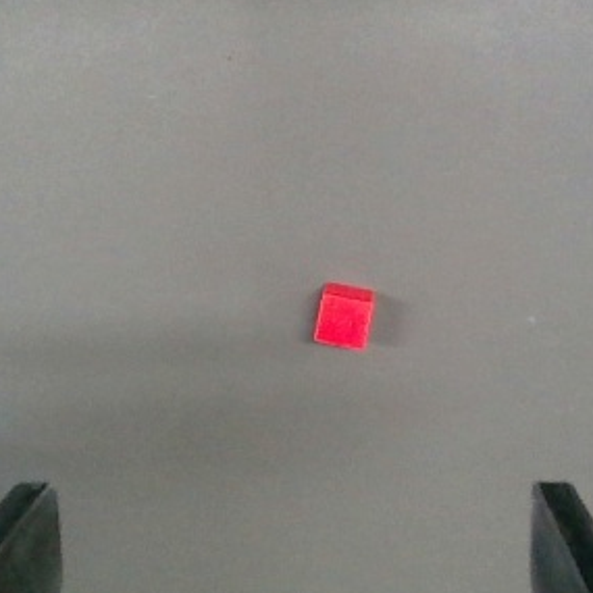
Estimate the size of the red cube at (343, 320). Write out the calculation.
Physical span ≈ 4.2 cm
Edge pixels: (339, 345), (350, 288)
Apparent span = √((350 − 339)² + (345 − 288)²) = 58 px
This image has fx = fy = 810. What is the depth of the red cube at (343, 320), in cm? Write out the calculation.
Depth = focal length × physical span / apparent span = 810 × 4.2 / 58 = 58.7 cm
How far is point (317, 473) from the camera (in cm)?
61.9
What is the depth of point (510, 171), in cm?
57.6
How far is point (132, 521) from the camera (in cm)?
63.4
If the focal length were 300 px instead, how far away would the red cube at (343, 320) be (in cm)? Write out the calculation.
Depth = focal length × physical span / apparent span = 300 × 4.2 / 58 = 21.7 cm
